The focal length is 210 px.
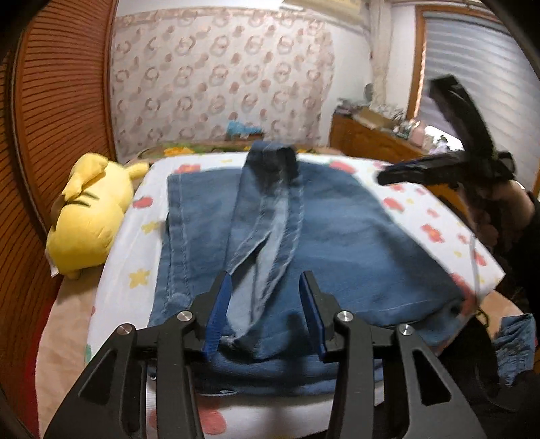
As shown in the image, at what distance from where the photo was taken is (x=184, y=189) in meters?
0.211

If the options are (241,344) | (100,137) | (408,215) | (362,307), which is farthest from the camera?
(100,137)

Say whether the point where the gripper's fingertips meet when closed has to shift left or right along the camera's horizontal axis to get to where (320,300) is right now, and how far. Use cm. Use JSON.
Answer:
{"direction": "right", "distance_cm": 2.6}

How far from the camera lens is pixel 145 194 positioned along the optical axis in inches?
11.30

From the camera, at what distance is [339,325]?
0.236ft

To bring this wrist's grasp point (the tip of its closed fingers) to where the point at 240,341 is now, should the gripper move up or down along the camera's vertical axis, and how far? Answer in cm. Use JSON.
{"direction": "down", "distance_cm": 3.2}

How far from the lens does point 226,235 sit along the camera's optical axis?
186 millimetres

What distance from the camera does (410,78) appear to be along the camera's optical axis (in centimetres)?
125.9

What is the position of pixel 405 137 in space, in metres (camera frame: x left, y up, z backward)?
(-1.290, 0.816, -1.460)

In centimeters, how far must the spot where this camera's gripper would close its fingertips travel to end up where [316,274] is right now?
5.9

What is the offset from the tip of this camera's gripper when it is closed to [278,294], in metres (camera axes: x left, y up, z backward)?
(-0.011, -0.015, -0.016)

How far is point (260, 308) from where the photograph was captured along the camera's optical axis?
13.1 cm

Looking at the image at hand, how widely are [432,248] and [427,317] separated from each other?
0.171 metres

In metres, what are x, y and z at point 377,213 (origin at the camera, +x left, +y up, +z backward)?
(-0.149, 0.017, -0.247)

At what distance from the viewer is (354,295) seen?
6.15 inches

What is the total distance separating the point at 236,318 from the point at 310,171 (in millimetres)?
208

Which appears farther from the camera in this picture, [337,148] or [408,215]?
[337,148]

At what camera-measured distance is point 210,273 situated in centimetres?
15.8

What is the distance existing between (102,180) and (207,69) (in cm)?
166.7

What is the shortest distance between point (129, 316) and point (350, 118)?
231.9 centimetres

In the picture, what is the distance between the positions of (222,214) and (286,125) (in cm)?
209.6

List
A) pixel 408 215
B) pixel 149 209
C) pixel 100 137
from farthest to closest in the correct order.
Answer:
1. pixel 100 137
2. pixel 408 215
3. pixel 149 209

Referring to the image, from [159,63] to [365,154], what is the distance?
6.916 ft

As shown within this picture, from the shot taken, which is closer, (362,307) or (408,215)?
(362,307)

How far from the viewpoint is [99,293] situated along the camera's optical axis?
146 mm

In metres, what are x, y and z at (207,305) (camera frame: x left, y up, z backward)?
(0.025, -0.035, -0.085)

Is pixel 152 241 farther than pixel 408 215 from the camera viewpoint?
No
